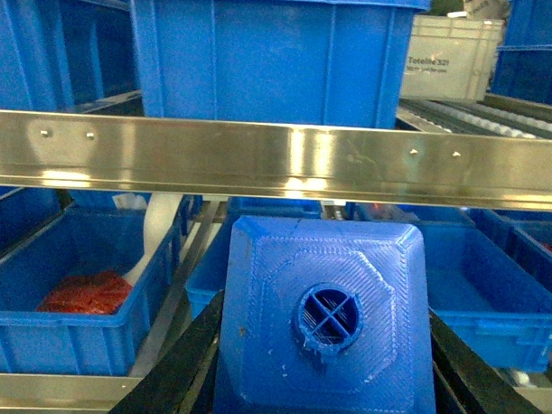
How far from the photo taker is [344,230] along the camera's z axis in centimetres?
7.6

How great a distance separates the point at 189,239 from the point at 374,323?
1311 mm

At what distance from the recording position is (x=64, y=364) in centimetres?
73.6

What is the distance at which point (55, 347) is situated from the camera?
716 mm

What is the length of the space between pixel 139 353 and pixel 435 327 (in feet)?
2.778

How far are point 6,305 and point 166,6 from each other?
30.96 inches

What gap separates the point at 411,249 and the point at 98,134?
469 millimetres

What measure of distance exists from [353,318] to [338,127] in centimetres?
40.7

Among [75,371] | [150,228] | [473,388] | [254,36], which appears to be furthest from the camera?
[150,228]

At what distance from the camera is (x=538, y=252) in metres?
1.040

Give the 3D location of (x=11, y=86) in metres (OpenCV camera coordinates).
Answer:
(-0.334, -0.153, 0.473)

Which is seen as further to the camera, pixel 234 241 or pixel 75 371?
pixel 75 371

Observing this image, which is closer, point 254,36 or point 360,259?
point 360,259

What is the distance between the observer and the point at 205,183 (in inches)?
19.27

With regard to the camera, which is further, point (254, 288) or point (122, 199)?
point (122, 199)

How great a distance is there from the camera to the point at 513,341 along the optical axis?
30.54 inches

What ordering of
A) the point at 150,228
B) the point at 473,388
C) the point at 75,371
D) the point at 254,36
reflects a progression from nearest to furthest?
the point at 473,388
the point at 254,36
the point at 75,371
the point at 150,228

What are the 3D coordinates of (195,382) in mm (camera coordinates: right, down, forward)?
(-15, 34, 69)

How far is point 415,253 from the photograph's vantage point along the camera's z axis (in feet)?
0.249

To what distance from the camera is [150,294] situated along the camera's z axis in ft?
2.850

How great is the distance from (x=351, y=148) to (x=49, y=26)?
40.5 cm

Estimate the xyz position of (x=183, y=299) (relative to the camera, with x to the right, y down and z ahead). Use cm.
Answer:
(-24.9, 25.1, 99.2)

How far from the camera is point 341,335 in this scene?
0.225 feet
